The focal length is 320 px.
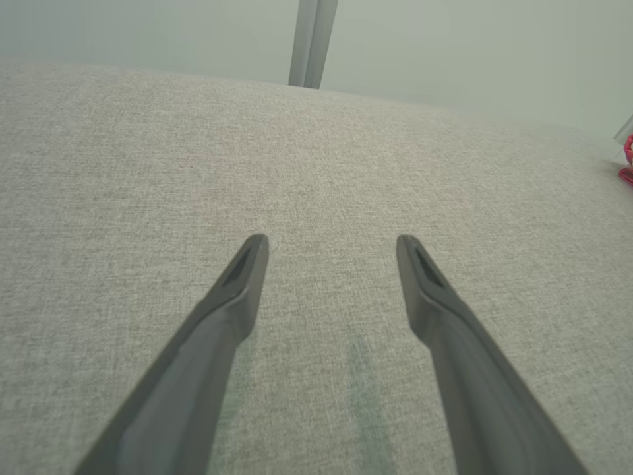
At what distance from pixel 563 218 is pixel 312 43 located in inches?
20.05

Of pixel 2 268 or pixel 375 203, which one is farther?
pixel 375 203

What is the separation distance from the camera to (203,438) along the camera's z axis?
0.066 metres

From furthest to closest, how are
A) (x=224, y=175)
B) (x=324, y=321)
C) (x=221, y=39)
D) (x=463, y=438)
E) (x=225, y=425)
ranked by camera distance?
(x=221, y=39) → (x=224, y=175) → (x=324, y=321) → (x=225, y=425) → (x=463, y=438)

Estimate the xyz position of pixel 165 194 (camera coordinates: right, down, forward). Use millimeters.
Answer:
(-77, -22, 166)

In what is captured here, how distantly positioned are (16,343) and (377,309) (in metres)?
0.135

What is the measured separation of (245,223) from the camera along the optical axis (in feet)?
0.537

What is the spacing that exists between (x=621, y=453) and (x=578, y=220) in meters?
0.170

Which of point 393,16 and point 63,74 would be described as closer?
point 63,74

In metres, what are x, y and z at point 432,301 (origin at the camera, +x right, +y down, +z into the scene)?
(0.030, 0.017, 0.083)

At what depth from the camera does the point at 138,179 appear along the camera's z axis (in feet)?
0.554

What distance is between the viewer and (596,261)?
0.206 m

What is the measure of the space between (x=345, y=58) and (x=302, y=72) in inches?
3.35

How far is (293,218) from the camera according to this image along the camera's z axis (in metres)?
0.173

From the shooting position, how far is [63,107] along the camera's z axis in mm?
202

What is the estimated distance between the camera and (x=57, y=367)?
0.105m

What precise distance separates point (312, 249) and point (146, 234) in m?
0.077

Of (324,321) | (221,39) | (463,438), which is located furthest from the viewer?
(221,39)

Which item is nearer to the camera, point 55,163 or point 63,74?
point 55,163

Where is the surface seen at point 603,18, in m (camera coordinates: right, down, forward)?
(0.613, -0.468, 0.622)

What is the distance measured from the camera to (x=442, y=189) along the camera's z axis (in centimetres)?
22.2

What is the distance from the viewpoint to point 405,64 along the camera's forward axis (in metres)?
0.629

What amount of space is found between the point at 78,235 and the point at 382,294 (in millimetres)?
138
